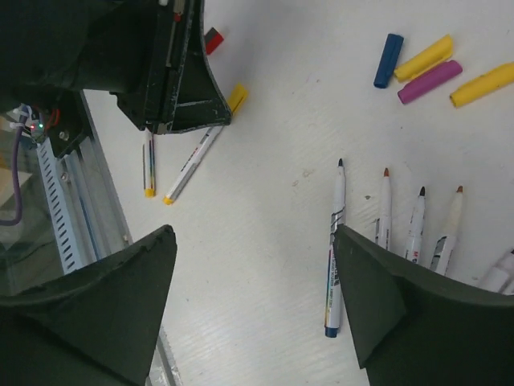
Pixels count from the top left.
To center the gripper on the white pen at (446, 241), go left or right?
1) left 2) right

2) right

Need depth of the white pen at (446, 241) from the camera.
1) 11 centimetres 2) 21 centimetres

2) 21 centimetres

